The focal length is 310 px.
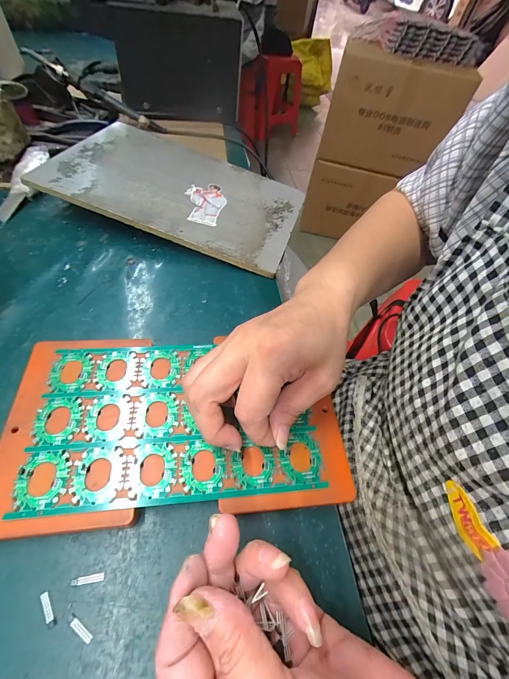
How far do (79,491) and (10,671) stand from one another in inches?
3.38

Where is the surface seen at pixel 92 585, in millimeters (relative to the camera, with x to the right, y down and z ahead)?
(-96, 146, 183)

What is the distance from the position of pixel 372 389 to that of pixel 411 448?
0.126m

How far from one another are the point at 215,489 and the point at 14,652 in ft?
0.423

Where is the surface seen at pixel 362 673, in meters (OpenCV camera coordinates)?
(0.048, 0.147, 0.135)

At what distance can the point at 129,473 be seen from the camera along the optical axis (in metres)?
0.205

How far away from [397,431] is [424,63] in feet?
5.223

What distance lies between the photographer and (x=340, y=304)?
0.726 feet

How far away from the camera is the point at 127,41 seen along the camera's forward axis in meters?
0.479

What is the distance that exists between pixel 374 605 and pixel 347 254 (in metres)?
0.279

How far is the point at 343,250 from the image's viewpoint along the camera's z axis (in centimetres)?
27.1

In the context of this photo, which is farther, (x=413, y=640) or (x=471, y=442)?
(x=413, y=640)

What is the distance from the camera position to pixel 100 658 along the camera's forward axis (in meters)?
0.167

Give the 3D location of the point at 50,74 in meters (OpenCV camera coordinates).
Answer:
(-0.297, -0.386, 0.449)

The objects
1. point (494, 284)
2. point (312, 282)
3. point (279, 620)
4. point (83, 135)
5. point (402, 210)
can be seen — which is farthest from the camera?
point (83, 135)

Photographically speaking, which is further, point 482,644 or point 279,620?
point 482,644

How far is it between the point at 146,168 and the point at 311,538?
0.442m

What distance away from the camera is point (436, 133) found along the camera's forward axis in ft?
4.193

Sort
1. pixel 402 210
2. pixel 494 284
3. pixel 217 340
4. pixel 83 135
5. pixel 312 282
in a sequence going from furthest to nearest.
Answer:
pixel 83 135 → pixel 402 210 → pixel 217 340 → pixel 312 282 → pixel 494 284

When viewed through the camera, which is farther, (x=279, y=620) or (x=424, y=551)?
(x=424, y=551)

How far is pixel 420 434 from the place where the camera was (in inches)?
7.76

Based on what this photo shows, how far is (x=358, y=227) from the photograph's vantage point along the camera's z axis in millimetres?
309

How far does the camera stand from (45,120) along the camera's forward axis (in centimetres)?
47.9
